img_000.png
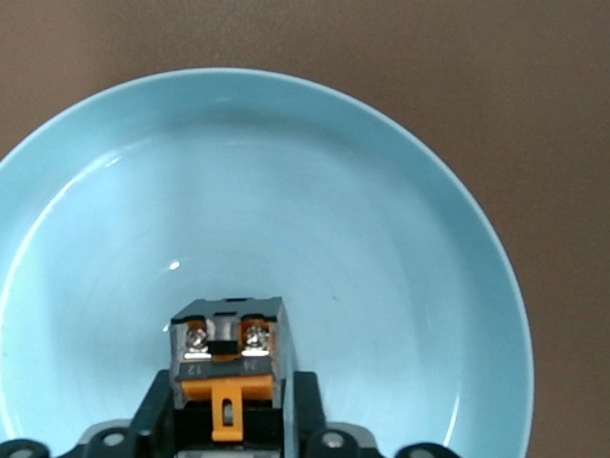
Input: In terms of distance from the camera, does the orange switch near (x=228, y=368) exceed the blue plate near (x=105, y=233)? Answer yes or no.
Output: No.
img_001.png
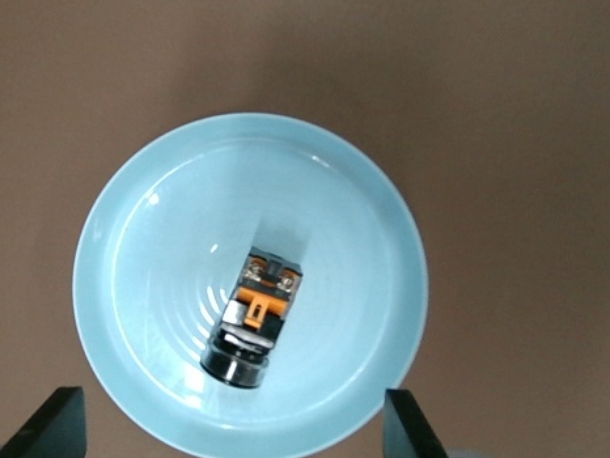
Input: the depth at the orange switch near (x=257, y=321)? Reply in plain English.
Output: 247 mm from the camera.
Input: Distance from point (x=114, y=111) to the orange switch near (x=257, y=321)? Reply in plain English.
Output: 138 mm or so.
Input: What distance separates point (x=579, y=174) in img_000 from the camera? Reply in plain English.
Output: It's 172 mm away.
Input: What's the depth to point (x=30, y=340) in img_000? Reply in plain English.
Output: About 161 mm from the camera.
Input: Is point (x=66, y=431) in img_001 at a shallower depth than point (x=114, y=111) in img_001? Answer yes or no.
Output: Yes.
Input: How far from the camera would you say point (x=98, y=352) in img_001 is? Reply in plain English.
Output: It's 261 mm away.
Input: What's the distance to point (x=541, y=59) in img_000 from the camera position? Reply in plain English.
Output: Point (x=541, y=59) in img_000 sits about 171 mm away.
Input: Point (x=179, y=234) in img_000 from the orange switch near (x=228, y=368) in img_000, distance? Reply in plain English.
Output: Roughly 50 mm in a straight line.
